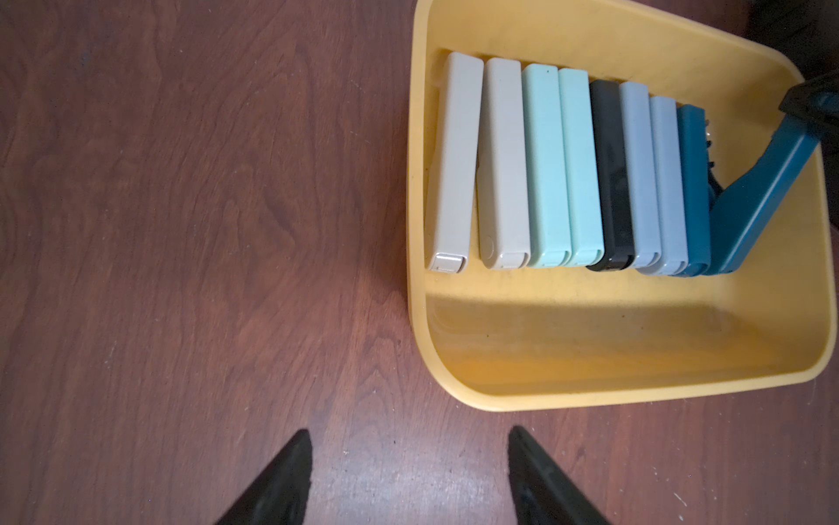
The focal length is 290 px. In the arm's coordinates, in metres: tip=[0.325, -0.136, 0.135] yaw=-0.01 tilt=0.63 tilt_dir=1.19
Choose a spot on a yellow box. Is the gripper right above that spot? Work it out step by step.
Yellow box: pixel (528, 340)
Going straight down, the gripper lands at: (372, 359)
Error right in the picture ≈ 0.127 m
Error up in the picture ≈ 0.009 m
Picture right, in the arm's axes = (cos(yaw), sin(yaw)) = (cos(-0.01), sin(-0.01)) = (1.000, -0.010)
Picture up, in the arm's axes = (-sin(yaw), cos(yaw)) = (0.010, 1.000)
Move = error right · picture right + error up · picture up = 0.127 · (1.000, -0.010) + 0.009 · (0.010, 1.000) = (0.127, 0.008) m
Goal = tip + move = (0.325, -0.136) + (0.127, 0.008) = (0.452, -0.128) m
Length of the move = √(0.127² + 0.008²) = 0.127 m
Lined up (within 0.02 m)? 0.127 ≥ 0.02, so no
